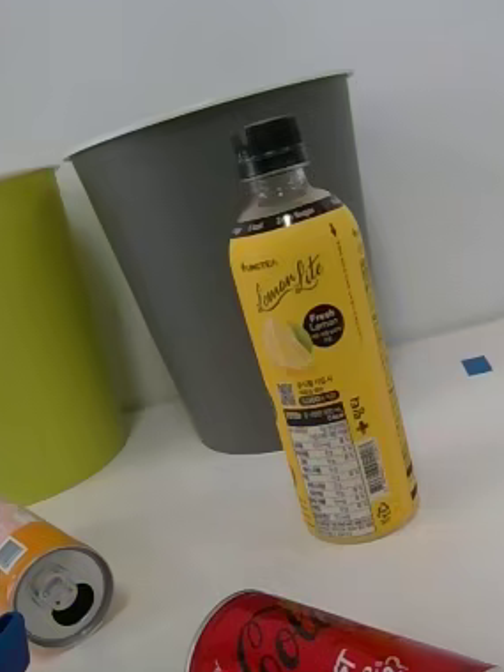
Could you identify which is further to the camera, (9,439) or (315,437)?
(9,439)

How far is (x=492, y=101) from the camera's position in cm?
59.5

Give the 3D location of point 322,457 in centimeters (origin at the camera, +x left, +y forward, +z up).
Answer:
(-3.5, 33.6, -6.0)

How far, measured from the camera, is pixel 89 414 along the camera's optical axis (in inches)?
22.06

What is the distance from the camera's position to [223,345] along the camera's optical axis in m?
0.473

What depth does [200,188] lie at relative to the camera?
435 millimetres

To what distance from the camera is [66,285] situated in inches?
21.73

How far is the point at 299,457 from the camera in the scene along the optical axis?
344mm

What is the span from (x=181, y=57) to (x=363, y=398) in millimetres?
385

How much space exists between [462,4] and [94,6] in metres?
0.291

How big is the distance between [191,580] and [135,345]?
33.2 cm

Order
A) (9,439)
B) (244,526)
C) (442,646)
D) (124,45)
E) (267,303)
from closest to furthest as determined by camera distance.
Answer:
(442,646) < (267,303) < (244,526) < (9,439) < (124,45)

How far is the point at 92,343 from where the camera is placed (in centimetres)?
58.0

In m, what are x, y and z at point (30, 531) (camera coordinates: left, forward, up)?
(0.114, 0.354, -0.101)

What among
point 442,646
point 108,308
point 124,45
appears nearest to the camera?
point 442,646

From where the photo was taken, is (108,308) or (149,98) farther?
(108,308)

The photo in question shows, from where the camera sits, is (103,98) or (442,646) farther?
(103,98)

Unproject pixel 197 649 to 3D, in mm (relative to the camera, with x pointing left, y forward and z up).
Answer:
(19, 231, -109)

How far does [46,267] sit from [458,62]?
0.368m

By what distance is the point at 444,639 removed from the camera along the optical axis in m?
0.264

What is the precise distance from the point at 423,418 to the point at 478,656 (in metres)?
0.238

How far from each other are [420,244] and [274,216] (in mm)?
348

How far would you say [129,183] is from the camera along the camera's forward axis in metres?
0.446
